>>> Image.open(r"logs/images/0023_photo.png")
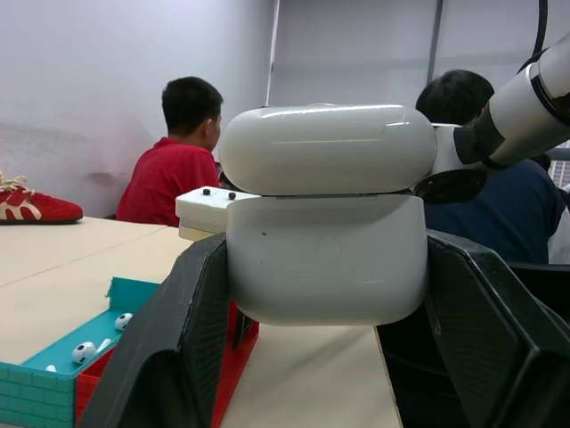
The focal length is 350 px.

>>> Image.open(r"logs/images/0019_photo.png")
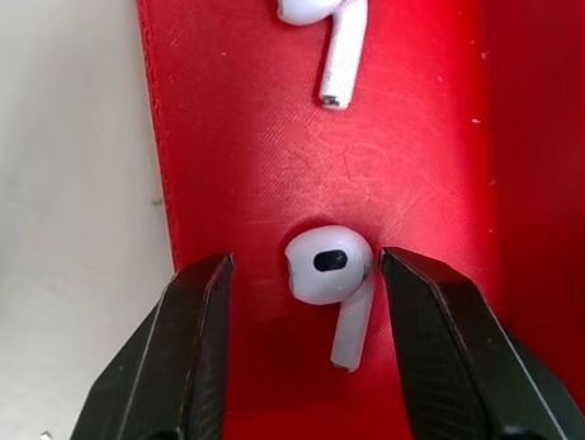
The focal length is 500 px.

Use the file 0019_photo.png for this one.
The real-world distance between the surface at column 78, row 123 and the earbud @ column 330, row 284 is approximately 6.7 centimeters.
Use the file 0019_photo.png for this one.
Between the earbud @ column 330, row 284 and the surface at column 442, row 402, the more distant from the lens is the earbud @ column 330, row 284.
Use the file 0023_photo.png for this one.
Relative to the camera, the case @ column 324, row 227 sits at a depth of 8.5 centimeters.
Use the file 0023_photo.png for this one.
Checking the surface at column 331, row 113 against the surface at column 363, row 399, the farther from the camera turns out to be the surface at column 363, row 399.
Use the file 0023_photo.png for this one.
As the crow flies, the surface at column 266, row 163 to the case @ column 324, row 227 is 2.1 centimeters.
